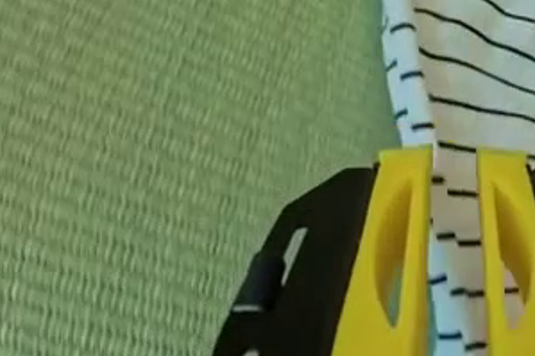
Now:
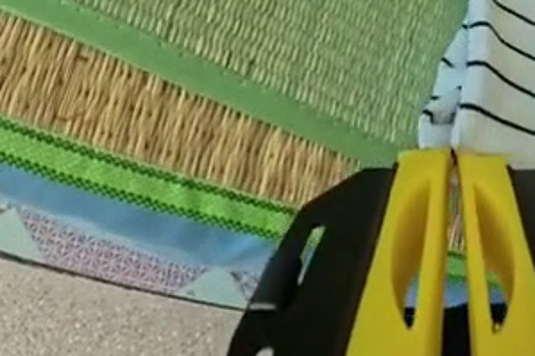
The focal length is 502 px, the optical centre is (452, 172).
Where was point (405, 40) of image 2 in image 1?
out of view
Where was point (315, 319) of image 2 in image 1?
on the gripper
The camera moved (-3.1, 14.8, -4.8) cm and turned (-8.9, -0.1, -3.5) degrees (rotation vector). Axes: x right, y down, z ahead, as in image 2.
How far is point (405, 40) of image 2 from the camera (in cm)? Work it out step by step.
Match in image 1: out of view, so can't triangulate
Estimated depth ≈ 24.1 cm
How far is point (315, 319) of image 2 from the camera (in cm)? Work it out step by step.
Match in image 1: it moves with the camera, so can't triangulate
Estimated depth ≈ 8.0 cm
